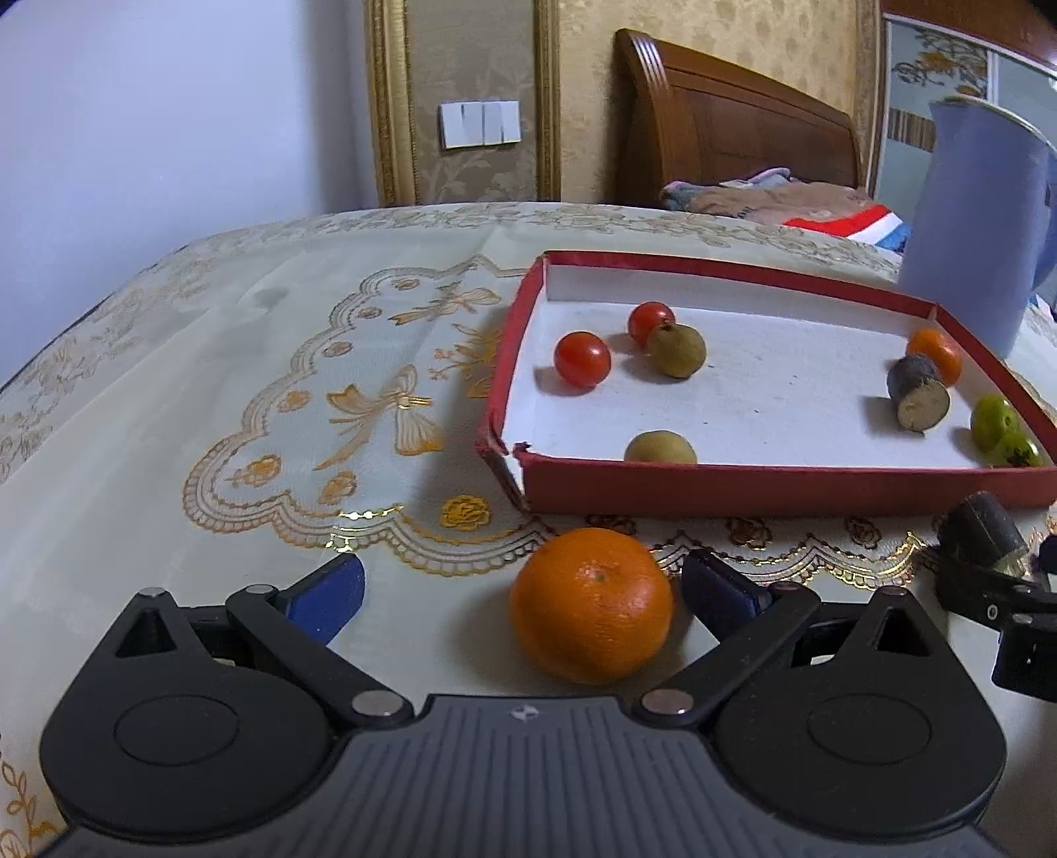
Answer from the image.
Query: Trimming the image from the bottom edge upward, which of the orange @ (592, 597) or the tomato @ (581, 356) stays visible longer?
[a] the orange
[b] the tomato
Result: b
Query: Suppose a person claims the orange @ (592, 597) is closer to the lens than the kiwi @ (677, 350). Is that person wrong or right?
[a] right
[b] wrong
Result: a
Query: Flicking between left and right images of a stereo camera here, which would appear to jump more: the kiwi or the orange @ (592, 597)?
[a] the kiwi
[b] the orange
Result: b
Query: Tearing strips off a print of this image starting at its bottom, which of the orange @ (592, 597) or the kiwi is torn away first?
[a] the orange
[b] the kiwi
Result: a
